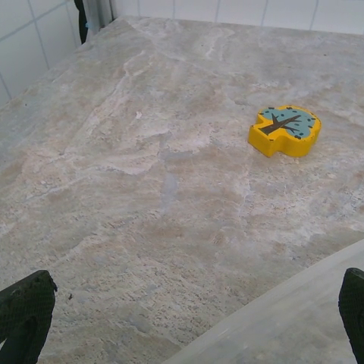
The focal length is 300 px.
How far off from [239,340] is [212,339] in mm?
12

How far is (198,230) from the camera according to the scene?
173mm

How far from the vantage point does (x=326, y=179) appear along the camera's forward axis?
0.658ft

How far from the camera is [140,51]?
0.37m

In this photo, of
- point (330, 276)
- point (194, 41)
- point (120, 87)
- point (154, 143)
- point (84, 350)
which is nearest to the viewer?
point (84, 350)

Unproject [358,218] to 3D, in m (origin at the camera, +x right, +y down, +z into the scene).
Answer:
(0.108, 0.022, 0.176)

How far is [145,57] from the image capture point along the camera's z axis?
1.156 feet

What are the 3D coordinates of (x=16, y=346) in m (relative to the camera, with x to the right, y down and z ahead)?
(-0.046, 0.046, 0.083)

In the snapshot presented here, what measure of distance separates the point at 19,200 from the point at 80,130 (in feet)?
0.26

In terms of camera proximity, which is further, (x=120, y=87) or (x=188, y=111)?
(x=120, y=87)

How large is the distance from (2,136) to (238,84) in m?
0.22

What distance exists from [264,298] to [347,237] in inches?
2.55

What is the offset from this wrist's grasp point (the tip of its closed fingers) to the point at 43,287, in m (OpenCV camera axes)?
(-0.047, -0.001, -0.004)

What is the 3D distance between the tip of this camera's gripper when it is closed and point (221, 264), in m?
0.07

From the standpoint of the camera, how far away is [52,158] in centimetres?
22.2

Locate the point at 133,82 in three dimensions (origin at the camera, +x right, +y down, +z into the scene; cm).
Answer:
(-4.9, -10.3, 30.8)

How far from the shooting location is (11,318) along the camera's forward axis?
76 mm

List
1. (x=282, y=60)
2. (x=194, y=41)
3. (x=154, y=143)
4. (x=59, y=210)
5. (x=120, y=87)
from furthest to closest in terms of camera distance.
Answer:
1. (x=194, y=41)
2. (x=282, y=60)
3. (x=120, y=87)
4. (x=154, y=143)
5. (x=59, y=210)

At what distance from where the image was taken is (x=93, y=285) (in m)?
0.15

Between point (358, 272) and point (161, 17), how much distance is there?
0.52 meters

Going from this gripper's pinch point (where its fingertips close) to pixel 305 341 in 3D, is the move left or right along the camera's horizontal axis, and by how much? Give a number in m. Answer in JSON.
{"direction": "right", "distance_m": 0.050}

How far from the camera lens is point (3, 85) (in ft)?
1.14

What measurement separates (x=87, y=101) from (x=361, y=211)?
0.799ft

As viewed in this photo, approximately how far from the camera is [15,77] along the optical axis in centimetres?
36.2

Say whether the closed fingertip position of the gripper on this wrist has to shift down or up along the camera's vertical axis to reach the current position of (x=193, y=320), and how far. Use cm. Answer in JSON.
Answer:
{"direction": "down", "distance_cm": 3.1}

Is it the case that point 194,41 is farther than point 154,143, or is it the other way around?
point 194,41

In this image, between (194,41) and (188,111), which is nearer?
(188,111)
